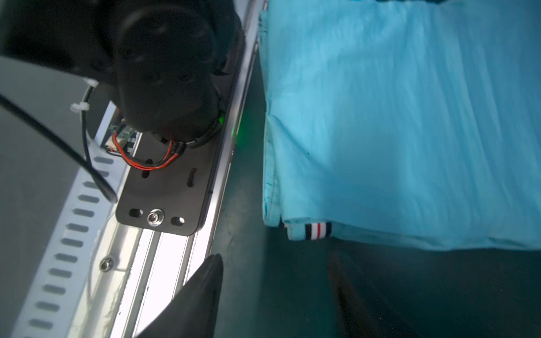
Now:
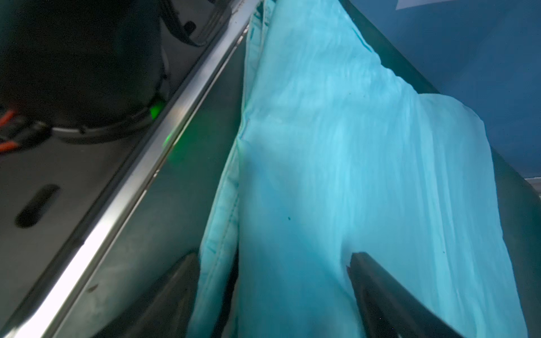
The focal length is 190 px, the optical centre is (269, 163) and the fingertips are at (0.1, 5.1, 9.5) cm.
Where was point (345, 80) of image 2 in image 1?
[336, 39]
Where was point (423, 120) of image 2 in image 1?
[446, 31]
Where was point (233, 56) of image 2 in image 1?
[255, 60]
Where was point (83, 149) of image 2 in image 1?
[199, 149]
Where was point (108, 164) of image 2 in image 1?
[210, 153]
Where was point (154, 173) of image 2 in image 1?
[231, 153]
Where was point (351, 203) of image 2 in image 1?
[359, 133]
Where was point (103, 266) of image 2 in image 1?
[223, 200]
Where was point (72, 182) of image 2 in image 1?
[199, 165]
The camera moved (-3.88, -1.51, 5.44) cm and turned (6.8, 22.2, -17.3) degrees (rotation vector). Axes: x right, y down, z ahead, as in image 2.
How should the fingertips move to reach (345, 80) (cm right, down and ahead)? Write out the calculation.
In image 1: (336, 39)
Lens distortion: small
Corrected for the turn = (336, 39) rotated by (-6.8, -22.2, 17.3) degrees = (285, 89)
Parallax in x = 285 - 345 = -60 px
Pixels from centre = 285 - 269 = 16 px
Depth = (focal length · move right - pixels from centre · move ahead) / parallax = (190 · (-3.88) - 16 · 5.44) / (-60) = (-737.2 - 87.04) / (-60) = -824.24 / (-60) = 13.7 cm
Right of the camera ≈ 5.5 cm
Down from the camera ≈ -5.6 cm
From the fingertips = (right, down, depth) - fingertips = (5.5, -5.6, 13.7) - (0.1, 5.1, 9.5) = (5.4, -10.7, 4.2) cm
If I closed now, would that point be between the fingertips? no
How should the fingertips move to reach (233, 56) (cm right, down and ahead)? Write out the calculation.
In image 1: (255, 60)
Lens distortion: small, but non-square pixels can throw off triangulation
Depth by eye ≈ 13.6 cm
Right of the camera ≈ -2.6 cm
Down from the camera ≈ -7.1 cm
From the fingertips = (right, down, depth) - fingertips = (-2.6, -7.1, 13.6) - (0.1, 5.1, 9.5) = (-2.7, -12.2, 4.1) cm
If I closed now, would that point be between the fingertips? no
